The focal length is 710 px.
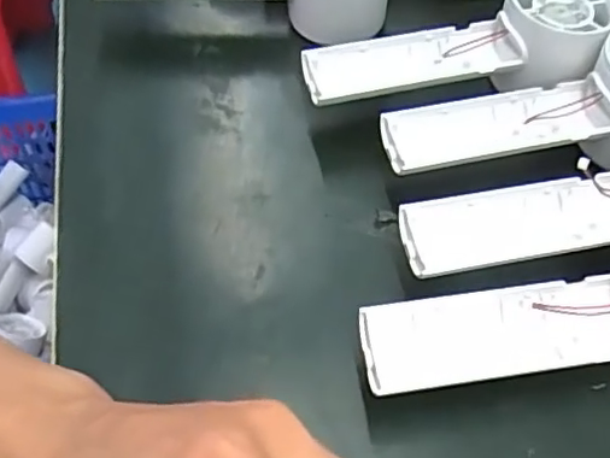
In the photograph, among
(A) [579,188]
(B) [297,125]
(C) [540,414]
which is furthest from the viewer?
(B) [297,125]

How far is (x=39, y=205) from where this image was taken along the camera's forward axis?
3.623 ft

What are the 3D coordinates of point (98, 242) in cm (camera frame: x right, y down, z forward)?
(-9.1, 0.6, 32.0)

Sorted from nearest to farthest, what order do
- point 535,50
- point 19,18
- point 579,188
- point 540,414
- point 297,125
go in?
point 540,414 < point 579,188 < point 535,50 < point 297,125 < point 19,18

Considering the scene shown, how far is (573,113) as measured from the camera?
32.3cm

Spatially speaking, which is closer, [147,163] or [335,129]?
[147,163]

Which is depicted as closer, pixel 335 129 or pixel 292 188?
pixel 292 188

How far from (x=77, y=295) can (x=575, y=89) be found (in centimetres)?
25.1

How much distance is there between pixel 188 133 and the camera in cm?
35.3

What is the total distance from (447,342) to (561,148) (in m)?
0.114

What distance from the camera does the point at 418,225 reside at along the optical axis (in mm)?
293

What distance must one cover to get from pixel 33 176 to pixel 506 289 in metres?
0.961

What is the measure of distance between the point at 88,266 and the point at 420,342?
0.151 m

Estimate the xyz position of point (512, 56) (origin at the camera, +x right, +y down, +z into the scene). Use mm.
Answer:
(102, -85, 340)

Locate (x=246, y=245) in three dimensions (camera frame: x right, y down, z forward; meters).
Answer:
(-0.026, 0.007, 0.321)

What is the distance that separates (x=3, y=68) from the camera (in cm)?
114.7

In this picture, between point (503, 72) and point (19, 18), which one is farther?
point (19, 18)

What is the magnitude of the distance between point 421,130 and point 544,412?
138 millimetres

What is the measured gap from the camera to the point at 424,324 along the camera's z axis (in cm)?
26.8

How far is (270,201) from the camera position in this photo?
1.092 feet

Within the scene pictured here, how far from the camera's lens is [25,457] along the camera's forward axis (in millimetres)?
205

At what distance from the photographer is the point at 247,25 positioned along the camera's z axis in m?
0.418

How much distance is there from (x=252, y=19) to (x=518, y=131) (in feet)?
0.590
